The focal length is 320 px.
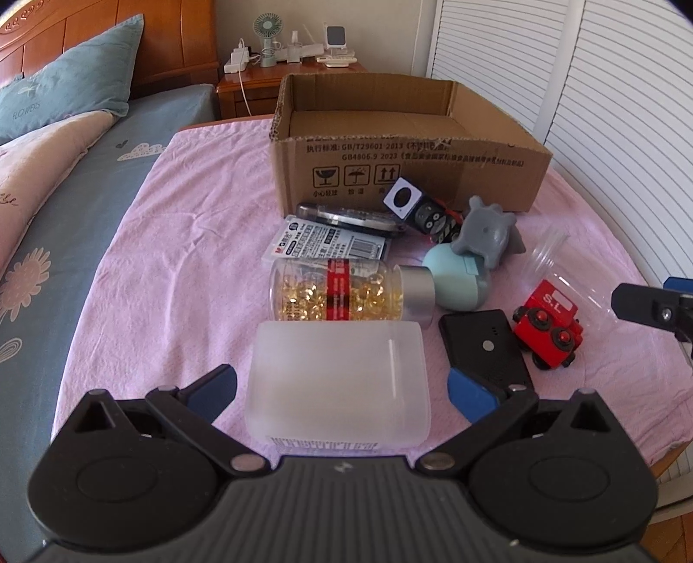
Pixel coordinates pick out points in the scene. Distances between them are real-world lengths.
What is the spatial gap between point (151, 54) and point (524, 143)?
115.7cm

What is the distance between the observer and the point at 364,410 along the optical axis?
134mm

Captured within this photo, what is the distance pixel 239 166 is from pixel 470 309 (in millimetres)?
280

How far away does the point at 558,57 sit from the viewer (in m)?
0.436

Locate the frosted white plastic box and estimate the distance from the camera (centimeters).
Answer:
(338, 385), 13.9 centimeters

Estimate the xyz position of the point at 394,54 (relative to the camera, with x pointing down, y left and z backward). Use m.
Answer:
(-0.999, -0.223, -1.082)

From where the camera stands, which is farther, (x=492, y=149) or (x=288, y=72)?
(x=288, y=72)

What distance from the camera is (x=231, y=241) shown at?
0.835 feet

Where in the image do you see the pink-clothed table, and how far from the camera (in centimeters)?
(195,260), 23.9 centimeters

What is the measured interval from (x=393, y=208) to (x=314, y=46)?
3.632ft

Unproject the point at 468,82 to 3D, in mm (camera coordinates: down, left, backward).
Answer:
(-708, -430, -870)

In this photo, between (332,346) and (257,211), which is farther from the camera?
(257,211)

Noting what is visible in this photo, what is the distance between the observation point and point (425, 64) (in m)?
1.100

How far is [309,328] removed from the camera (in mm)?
159

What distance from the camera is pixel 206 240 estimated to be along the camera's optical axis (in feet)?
0.825

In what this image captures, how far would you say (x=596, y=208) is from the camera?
0.475 m

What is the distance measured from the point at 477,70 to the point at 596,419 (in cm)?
111.1

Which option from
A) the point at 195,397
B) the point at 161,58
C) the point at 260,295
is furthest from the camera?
the point at 161,58

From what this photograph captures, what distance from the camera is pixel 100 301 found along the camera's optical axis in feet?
0.685
